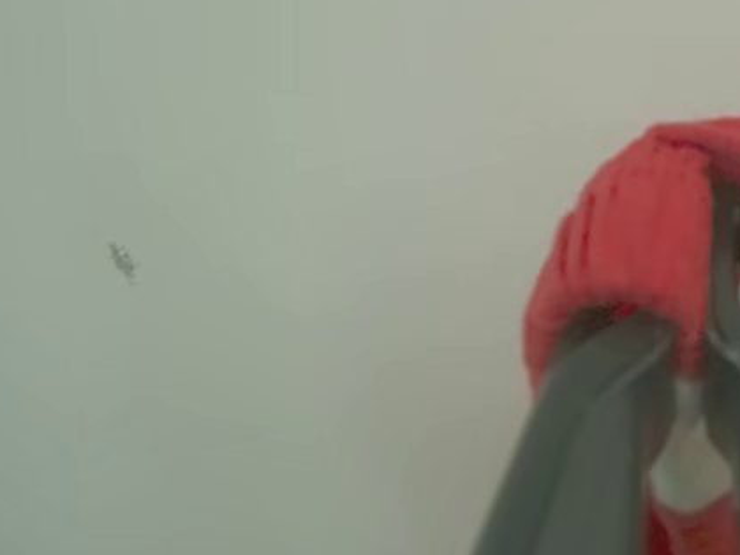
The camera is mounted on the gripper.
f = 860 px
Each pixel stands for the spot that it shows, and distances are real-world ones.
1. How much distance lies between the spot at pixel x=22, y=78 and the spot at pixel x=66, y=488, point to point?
0.111 m.
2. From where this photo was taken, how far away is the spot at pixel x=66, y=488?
0.271 m.
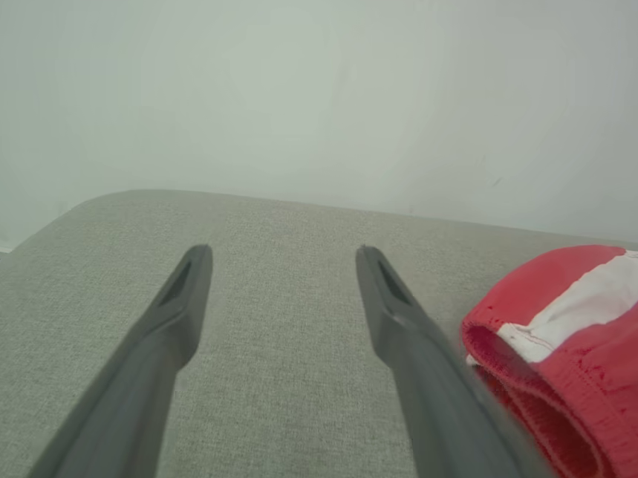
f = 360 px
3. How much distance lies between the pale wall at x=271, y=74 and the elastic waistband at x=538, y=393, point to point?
0.513 m.
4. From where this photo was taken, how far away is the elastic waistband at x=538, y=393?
0.190 m.
